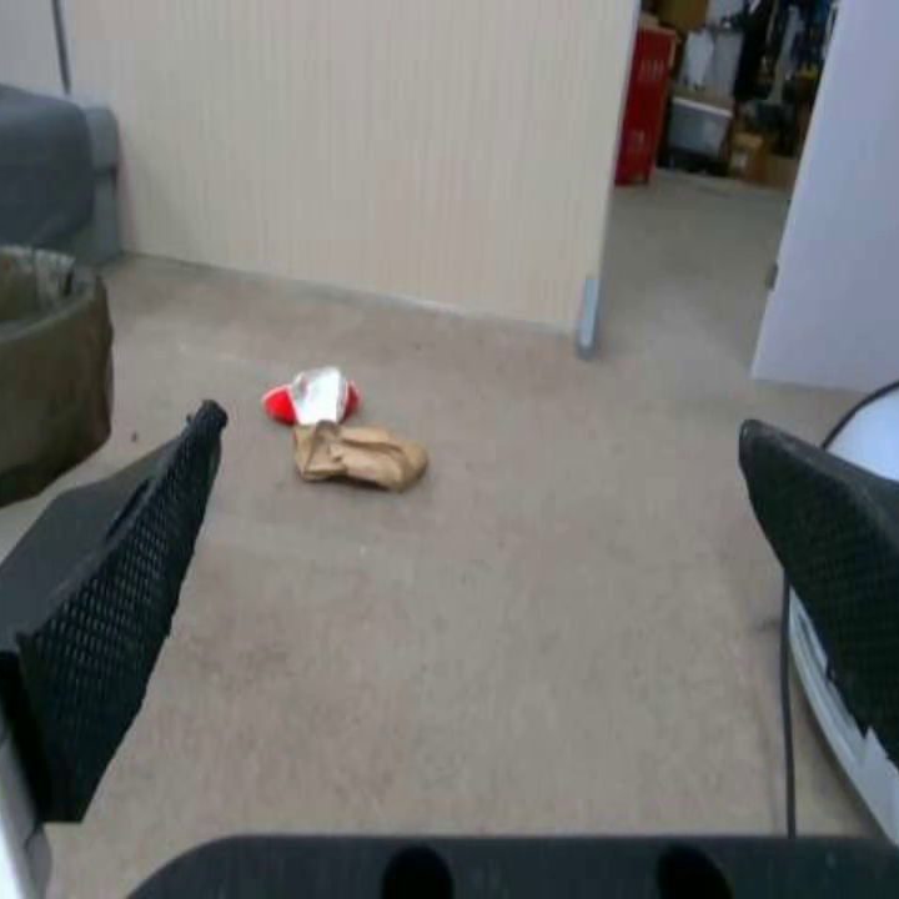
At full length, the brown paper bag at (x=330, y=451) measures close to 7.9 inches.
The depth at the brown paper bag at (x=330, y=451) is 35.4 inches.
